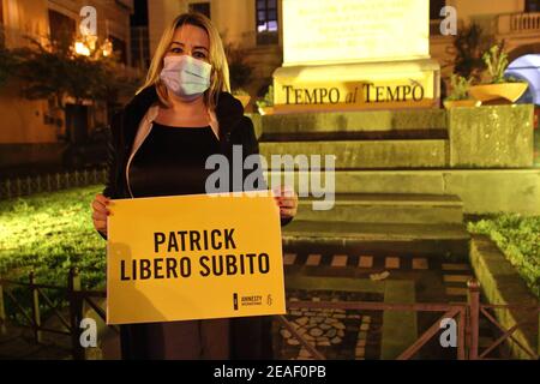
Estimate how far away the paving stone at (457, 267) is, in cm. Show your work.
Endpoints: (441, 266), (470, 267)
Physical span ≈ 31.5 cm
Span in pixels = √((470 − 441)² + (267 − 266)²) = 29 px
Focal length ≈ 520 px
Distance from the camera = focal length × physical span / span in pixels = 520 × 31.5 / 29 = 564.8 cm
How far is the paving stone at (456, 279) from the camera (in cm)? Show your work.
Endpoints: (443, 277), (473, 278)
Physical span ≈ 31.2 cm
Span in pixels = √((473 − 443)² + (278 − 277)²) = 30 px
Distance from the camera = focal length × physical span / span in pixels = 520 × 31.2 / 30 = 540.8 cm
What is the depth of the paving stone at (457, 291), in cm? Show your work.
Endpoints: (445, 291), (466, 291)
Physical span ≈ 19.8 cm
Span in pixels = 466 − 445 = 21 px
Distance from the camera = focal length × physical span / span in pixels = 520 × 19.8 / 21 = 490.3 cm
